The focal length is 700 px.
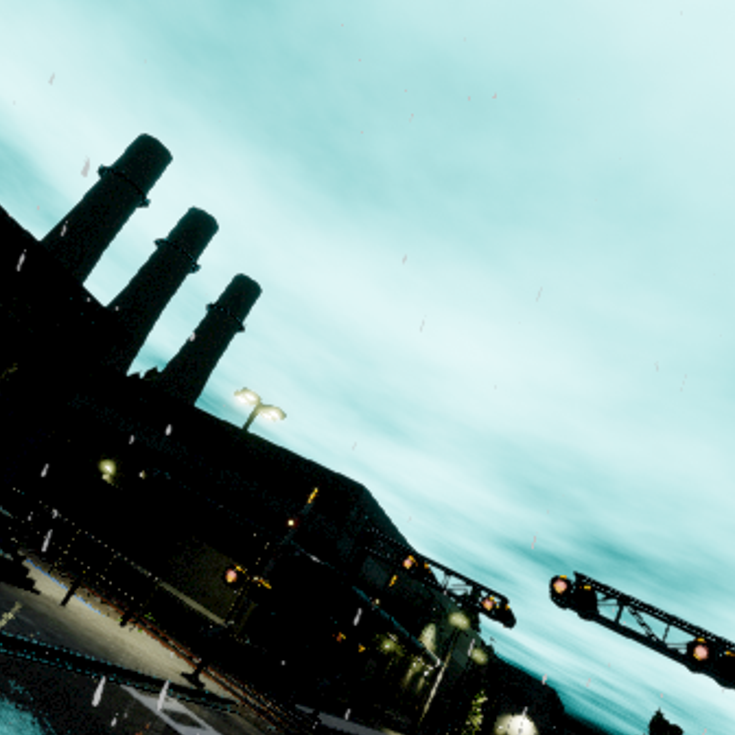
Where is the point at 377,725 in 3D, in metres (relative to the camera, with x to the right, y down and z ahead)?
(0.48, 26.18, 53.89)

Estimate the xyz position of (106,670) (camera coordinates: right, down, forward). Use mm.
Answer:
(-7064, 8055, 19088)

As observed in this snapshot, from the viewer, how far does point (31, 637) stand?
1677cm

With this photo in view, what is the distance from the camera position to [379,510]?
4183 cm

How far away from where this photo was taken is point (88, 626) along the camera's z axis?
74.1ft

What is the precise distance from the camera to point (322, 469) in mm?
39961

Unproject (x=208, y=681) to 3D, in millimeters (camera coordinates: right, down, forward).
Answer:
(-5960, 11505, 26540)

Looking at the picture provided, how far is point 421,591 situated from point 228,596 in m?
24.5

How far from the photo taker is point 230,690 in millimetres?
26652

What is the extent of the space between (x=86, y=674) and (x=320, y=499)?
22.0 m

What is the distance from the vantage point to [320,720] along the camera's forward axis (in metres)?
34.5

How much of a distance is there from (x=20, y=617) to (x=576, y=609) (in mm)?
16752

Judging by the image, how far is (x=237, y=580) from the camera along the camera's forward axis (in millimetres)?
25404

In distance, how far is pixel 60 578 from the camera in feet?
98.4

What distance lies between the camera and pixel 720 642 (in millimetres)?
21743

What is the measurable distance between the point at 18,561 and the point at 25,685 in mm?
8235
